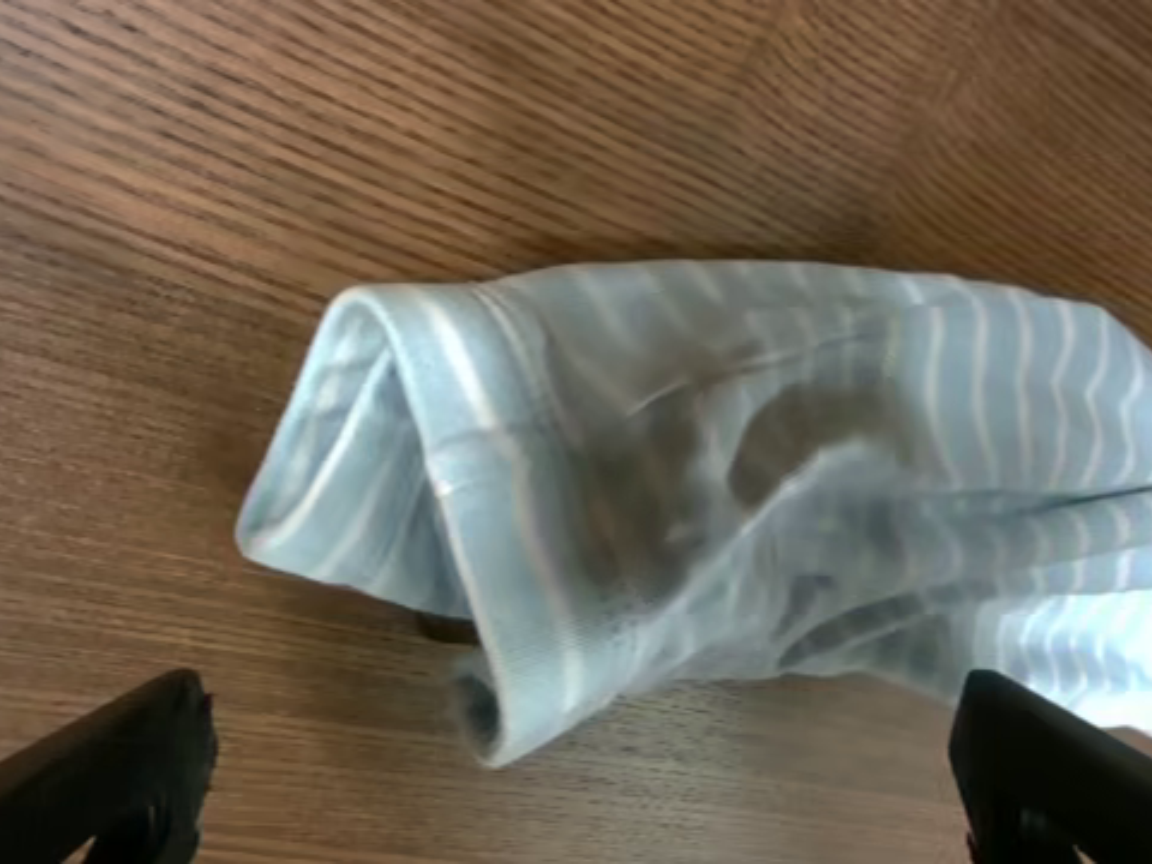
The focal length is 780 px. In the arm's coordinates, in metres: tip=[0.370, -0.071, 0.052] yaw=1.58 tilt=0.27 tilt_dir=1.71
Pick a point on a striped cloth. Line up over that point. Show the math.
Striped cloth: pixel (735, 469)
Spot straight below the gripper: (519, 534)
Offset right in the image ~ 0.044 m
Offset up in the image ~ 0.003 m
Image right, in the arm's axes = (cos(yaw), sin(yaw)) = (cos(1.58), sin(1.58)) = (-0.009, 1.000)
Image up, in the arm's axes = (-sin(yaw), cos(yaw)) = (-1.000, -0.009)
Move = offset right * image right + offset up * image up = 0.044 * (-0.009, 1.000) + 0.003 * (-1.000, -0.009) = (-0.003, 0.044) m
New position = tip + move = (0.370, -0.071) + (-0.003, 0.044) = (0.367, -0.027) m
Length of the move = sqrt((-0.003)**2 + 0.044**2) = 0.044 m
Already lined up (within 0.02 m)? 0.044 >= 0.02, so no
